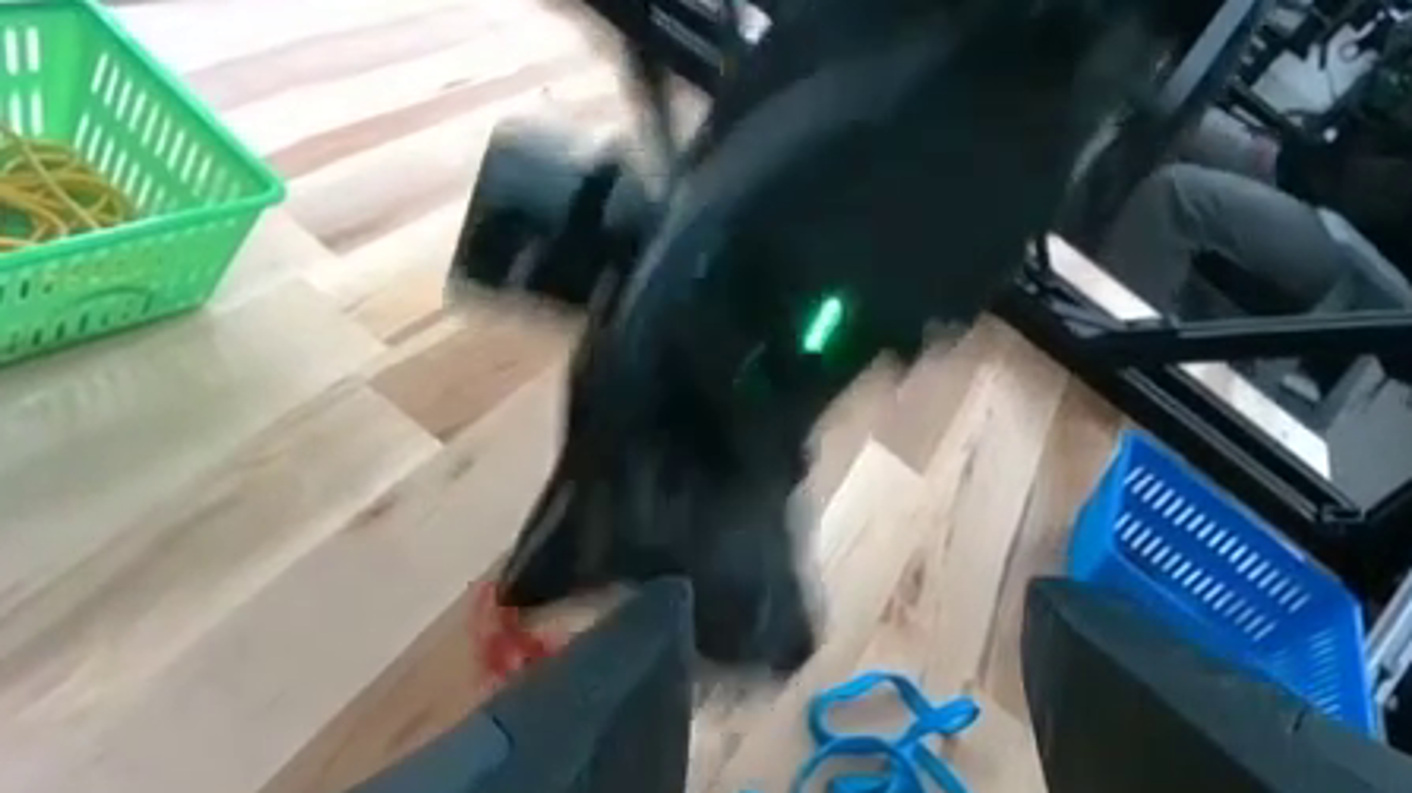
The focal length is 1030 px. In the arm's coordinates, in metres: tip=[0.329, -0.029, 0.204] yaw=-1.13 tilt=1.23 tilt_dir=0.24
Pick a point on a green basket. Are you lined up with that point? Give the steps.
Green basket: at (23, 58)
Where the gripper would land if lowered straight down: below the image
Offset right in the image ≈ -0.214 m
Offset up in the image ≈ 0.282 m
Image right, in the arm's axes = (cos(yaw), sin(yaw)) = (cos(-1.13), sin(-1.13)) = (0.427, -0.904)
Image up, in the arm's axes = (-sin(yaw), cos(yaw)) = (0.904, 0.427)
Move = offset right × image right + offset up × image up = -0.214 × (0.427, -0.904) + 0.282 × (0.904, 0.427) = (0.164, 0.314) m
Goal = tip + move = (0.329, -0.029) + (0.164, 0.314) = (0.493, 0.285) m
Distance to move = √(0.164² + 0.314²) = 0.354 m
Lined up (within 0.02 m)? 0.354 ≥ 0.02, so no
